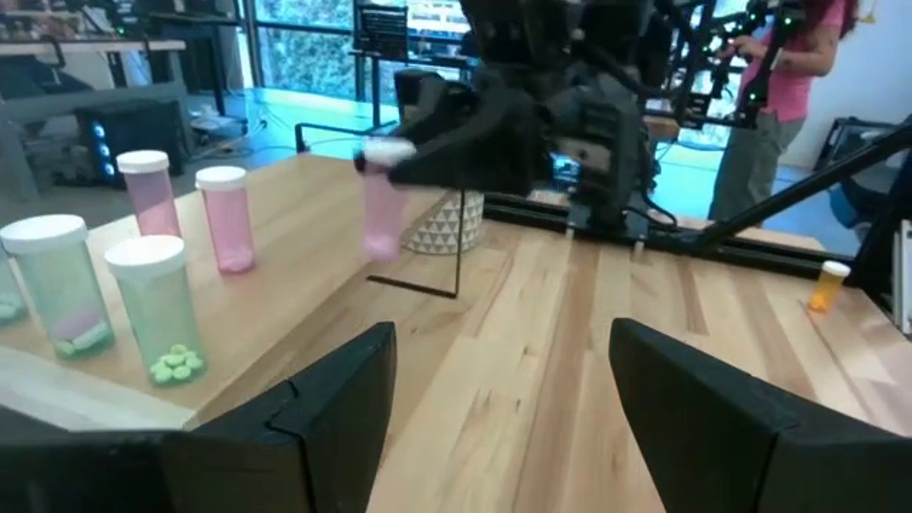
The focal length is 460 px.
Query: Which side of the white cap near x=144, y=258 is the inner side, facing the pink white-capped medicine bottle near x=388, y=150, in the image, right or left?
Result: Right.
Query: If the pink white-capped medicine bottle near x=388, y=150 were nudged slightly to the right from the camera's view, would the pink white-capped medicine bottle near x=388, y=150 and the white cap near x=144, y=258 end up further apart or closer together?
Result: Further apart.
